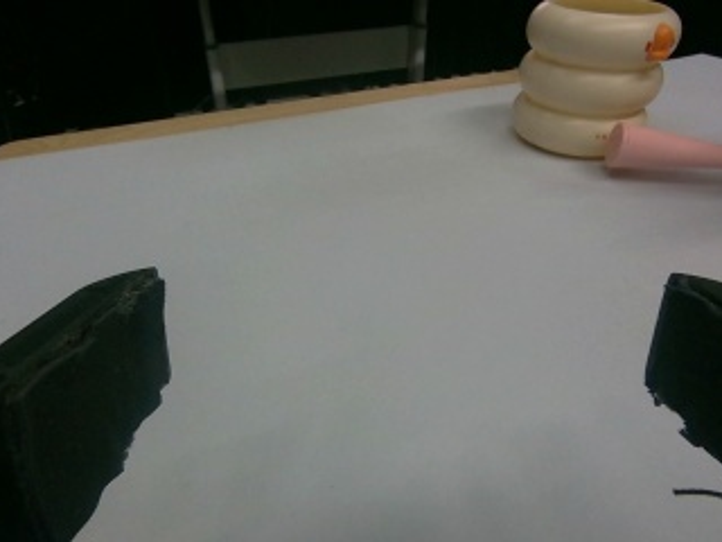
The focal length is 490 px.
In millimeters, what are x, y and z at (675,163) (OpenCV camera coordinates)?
(212, -72, 328)

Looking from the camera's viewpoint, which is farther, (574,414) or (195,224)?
(195,224)

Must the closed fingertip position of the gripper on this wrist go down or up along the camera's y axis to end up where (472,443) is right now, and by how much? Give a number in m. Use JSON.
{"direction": "down", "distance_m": 0.061}

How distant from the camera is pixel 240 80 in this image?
5.584 feet

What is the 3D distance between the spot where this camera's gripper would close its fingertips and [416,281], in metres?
0.143

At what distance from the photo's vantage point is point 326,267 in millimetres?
262

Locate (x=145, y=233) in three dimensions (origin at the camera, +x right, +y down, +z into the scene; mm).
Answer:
(-127, -22, 288)

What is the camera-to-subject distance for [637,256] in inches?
10.70

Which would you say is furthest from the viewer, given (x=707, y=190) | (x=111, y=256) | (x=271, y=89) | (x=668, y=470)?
(x=271, y=89)

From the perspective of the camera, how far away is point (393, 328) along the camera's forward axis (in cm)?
22.6

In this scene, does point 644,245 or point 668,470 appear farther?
point 644,245

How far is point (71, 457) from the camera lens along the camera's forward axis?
6.2 cm

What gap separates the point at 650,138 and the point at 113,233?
34.7cm

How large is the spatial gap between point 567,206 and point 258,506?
257 mm

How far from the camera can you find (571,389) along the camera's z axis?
19.9 centimetres

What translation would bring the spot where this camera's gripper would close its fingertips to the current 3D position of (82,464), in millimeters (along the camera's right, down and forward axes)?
(-47, 24, -47)

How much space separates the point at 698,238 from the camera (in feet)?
0.937

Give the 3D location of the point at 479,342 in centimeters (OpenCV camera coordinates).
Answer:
(5.3, 3.2, 22.0)

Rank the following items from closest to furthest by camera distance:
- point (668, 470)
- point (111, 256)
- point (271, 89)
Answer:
1. point (668, 470)
2. point (111, 256)
3. point (271, 89)

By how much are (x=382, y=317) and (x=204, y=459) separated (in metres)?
0.099

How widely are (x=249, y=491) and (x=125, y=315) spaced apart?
0.373 ft

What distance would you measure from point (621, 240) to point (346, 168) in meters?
0.187

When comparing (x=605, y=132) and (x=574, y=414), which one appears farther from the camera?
(x=605, y=132)

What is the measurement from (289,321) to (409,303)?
5.8 cm

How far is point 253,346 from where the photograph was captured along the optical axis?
0.217m

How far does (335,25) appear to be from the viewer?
1.862m

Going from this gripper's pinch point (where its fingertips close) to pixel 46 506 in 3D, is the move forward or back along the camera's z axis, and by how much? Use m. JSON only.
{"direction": "back", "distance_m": 0.053}
